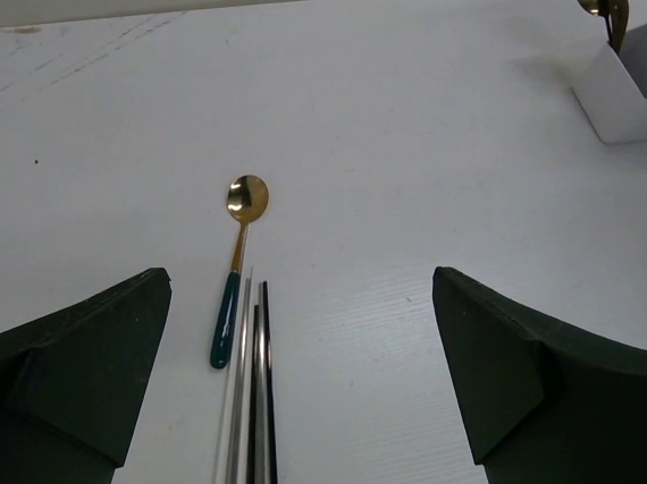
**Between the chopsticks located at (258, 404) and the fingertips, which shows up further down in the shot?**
The chopsticks located at (258, 404).

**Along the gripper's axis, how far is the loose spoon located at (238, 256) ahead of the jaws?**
About 16.0 cm.

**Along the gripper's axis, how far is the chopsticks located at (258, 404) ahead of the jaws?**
About 3.5 cm.

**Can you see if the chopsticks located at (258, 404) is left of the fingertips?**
Yes.

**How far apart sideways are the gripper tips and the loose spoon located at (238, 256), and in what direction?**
Left 6.5 cm.

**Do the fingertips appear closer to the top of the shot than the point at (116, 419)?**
Yes.

